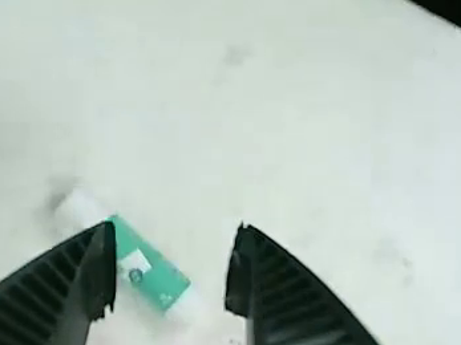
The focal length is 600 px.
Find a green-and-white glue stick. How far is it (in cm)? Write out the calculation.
Position in the image: (168, 289)
Opposite edges: (62, 198), (200, 315)
Size in the image = sqrt((200 - 62)**2 + (315 - 198)**2) = 181 px
Physical size ~ 8.5 cm
Depth = focal length * physical size / size in the image = 600 * 8.5 / 181 = 28.2 cm
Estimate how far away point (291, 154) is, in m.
0.32
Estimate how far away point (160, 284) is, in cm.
26.9
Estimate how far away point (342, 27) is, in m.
0.36
